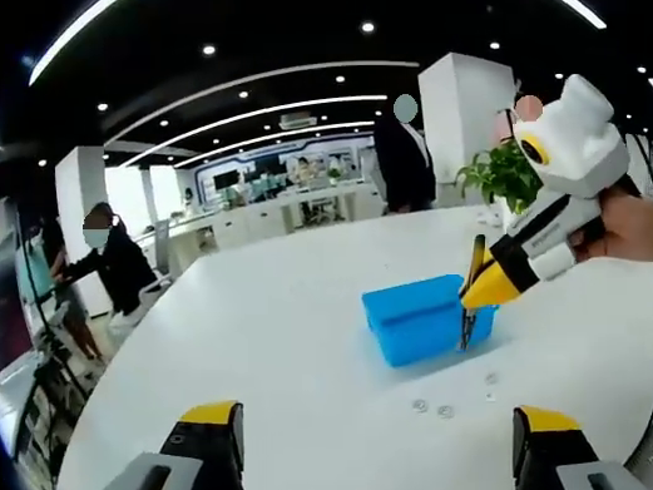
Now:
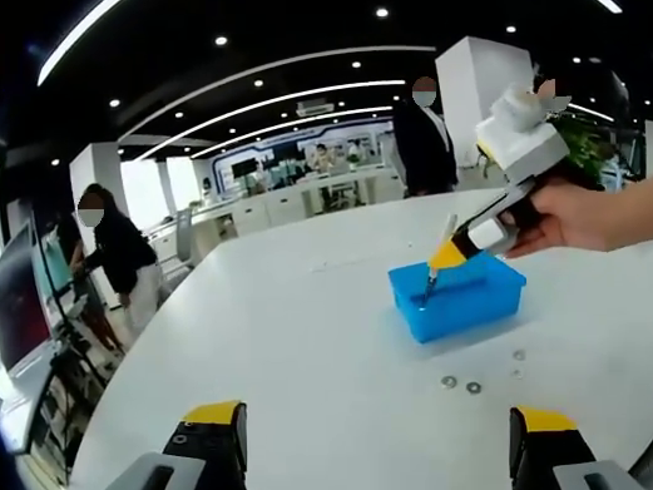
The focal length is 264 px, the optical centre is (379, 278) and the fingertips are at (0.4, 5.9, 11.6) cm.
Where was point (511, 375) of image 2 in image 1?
[484, 398]
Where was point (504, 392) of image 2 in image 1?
[476, 416]
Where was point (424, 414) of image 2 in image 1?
[396, 437]
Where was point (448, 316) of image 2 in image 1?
[420, 340]
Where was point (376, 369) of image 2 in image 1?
[350, 392]
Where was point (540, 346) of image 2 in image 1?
[515, 369]
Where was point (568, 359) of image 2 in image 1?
[542, 381]
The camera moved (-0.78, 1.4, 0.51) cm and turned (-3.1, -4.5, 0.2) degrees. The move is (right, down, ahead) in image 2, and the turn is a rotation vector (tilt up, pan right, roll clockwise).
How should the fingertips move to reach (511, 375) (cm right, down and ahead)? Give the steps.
Match in image 1: (484, 398)
Lens distortion: too large to triangulate
Depth ≈ 25.1 cm
Right of the camera ≈ 14.5 cm
Down from the camera ≈ 10.6 cm
From the fingertips = (right, down, depth) - fingertips = (14.5, 10.6, 25.1) - (0.4, 5.9, 11.6) = (14.1, 4.7, 13.5) cm
Between the fingers? no
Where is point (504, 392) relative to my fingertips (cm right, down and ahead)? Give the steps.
Match in image 1: (476, 416)
Lens distortion: too large to triangulate
Depth ≈ 23.4 cm
Right of the camera ≈ 12.9 cm
Down from the camera ≈ 11.8 cm
From the fingertips = (right, down, depth) - fingertips = (12.9, 11.8, 23.4) - (0.4, 5.9, 11.6) = (12.5, 5.9, 11.8) cm
Between the fingers? no
